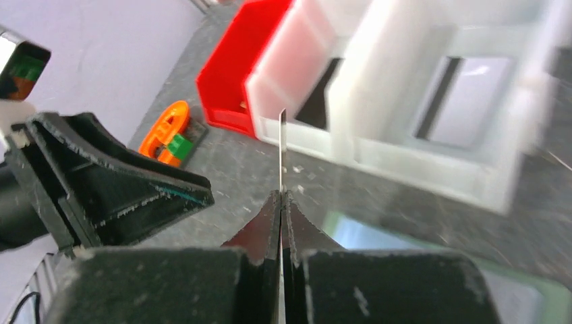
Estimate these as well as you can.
* **far object the point at (129, 46) vs the point at (353, 71):** the point at (129, 46)
* **far object the point at (527, 235) vs the point at (239, 34):** the point at (239, 34)
* **far object the point at (117, 81) vs the point at (100, 136):** the point at (117, 81)
* **the point at (555, 137) depth from viewpoint:** 7.8 inches
* **the point at (117, 81) / the point at (100, 136) distance:** 21.9 inches
* **estimated 3D distance, the point at (129, 46) to the point at (239, 34):** 17.0 inches
* **the point at (353, 71) / the point at (527, 235) distance:** 6.4 inches
